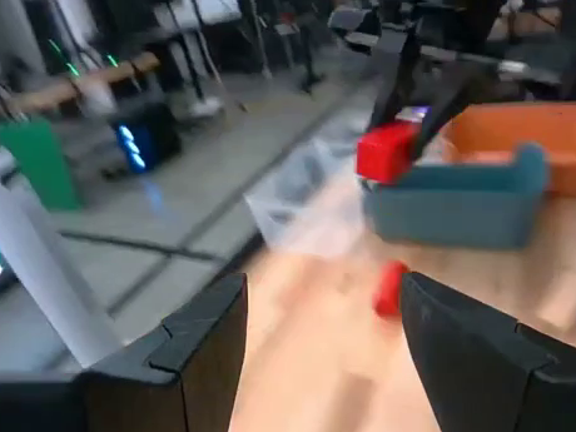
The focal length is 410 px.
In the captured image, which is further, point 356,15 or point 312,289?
point 312,289

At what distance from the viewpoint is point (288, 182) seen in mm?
628

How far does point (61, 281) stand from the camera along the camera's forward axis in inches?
51.85

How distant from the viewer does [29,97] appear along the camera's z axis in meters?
3.017

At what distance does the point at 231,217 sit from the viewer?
8.433ft

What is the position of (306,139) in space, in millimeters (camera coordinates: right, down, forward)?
(155, -655, 3507)

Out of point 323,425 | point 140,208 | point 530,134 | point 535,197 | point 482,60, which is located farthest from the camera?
point 140,208

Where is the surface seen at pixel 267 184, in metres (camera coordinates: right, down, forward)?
(-0.029, -0.044, 0.576)

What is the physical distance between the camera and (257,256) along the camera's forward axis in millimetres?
568

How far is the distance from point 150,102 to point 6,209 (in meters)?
2.698

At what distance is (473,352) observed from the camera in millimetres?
71

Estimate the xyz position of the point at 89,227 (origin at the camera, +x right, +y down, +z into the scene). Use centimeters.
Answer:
(-143.5, 8.3, 291.0)

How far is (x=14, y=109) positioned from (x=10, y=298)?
63.33 inches

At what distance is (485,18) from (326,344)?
1.035 feet

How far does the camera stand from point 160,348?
0.211ft

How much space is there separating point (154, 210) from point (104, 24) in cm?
188.0

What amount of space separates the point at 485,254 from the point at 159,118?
11.836ft

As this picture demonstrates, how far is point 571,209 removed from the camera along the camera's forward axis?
1.663 ft

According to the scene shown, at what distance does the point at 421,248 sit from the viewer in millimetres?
504

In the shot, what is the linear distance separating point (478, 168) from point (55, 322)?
1.395 metres

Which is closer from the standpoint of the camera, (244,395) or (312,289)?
(244,395)

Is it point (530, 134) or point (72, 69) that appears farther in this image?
point (72, 69)

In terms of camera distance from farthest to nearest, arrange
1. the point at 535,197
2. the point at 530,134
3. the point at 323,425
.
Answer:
the point at 530,134 > the point at 535,197 > the point at 323,425
